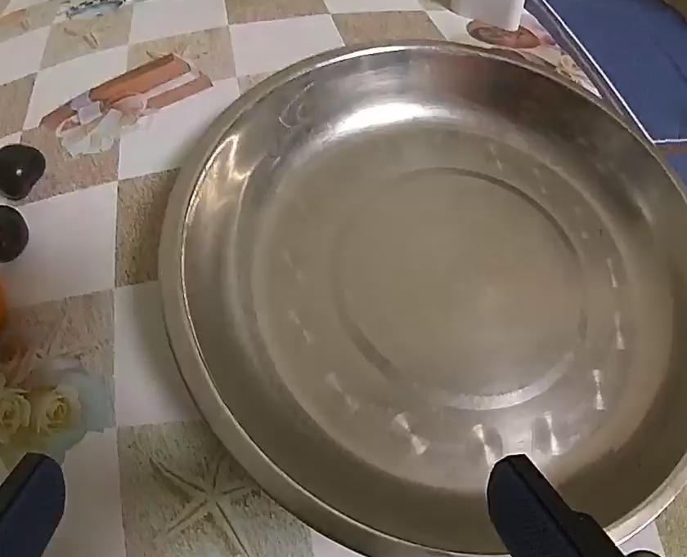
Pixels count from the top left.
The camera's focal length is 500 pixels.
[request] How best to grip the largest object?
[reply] Pinch it by the rim
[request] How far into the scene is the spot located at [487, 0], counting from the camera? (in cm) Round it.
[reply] 29 centimeters or so.
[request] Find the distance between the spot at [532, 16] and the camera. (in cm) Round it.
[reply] 32 centimeters from the camera.
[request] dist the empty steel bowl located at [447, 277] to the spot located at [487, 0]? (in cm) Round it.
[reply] approx 21 centimeters
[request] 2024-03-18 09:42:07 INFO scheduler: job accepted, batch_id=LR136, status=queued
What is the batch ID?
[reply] The batch ID is LR136.
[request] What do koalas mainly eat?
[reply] Eucalyptus leaves
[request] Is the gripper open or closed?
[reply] It is open
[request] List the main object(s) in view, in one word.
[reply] Dish
